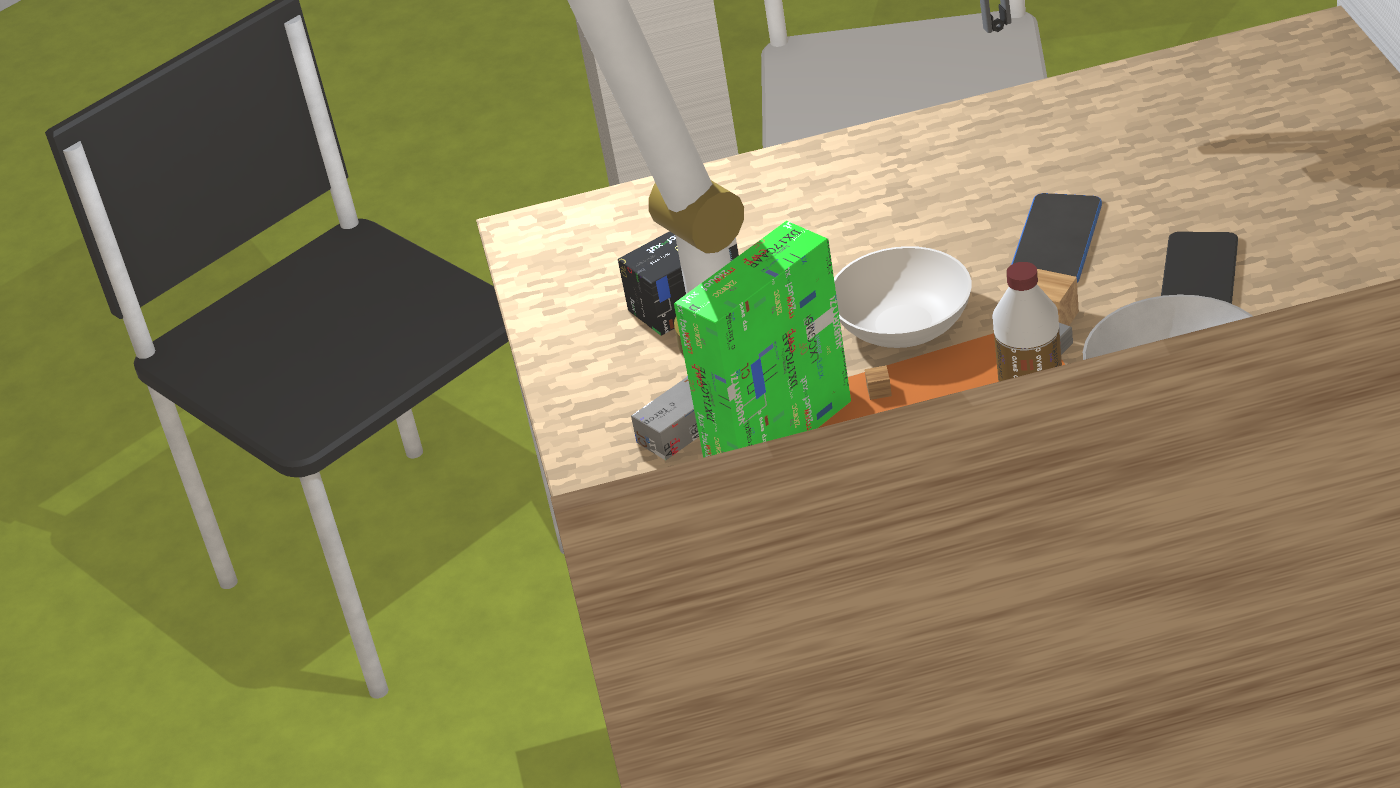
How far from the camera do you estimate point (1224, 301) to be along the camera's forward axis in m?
2.605

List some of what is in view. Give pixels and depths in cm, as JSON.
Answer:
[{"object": "phone", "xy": [1201, 264], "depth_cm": 271.6}]

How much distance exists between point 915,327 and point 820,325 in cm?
19.6

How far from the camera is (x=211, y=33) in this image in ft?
17.377

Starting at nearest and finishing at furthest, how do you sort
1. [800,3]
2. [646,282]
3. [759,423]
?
[759,423] → [646,282] → [800,3]

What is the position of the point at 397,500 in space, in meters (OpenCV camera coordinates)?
(-0.482, 0.170, 4.035)

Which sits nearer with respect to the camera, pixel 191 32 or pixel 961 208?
pixel 961 208

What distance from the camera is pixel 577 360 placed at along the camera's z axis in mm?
2759

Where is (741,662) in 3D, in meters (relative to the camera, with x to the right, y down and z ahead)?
(0.033, 0.214, 2.018)

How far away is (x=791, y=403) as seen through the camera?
256.1 centimetres

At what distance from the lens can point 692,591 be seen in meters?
1.960

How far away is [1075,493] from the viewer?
1.987 meters

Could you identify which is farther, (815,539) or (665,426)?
(665,426)

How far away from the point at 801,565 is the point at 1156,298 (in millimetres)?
800

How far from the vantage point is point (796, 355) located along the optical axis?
2537mm

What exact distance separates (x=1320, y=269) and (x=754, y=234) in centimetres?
63.2

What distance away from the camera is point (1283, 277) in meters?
2.692

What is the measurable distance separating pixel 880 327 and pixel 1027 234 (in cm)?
21.6
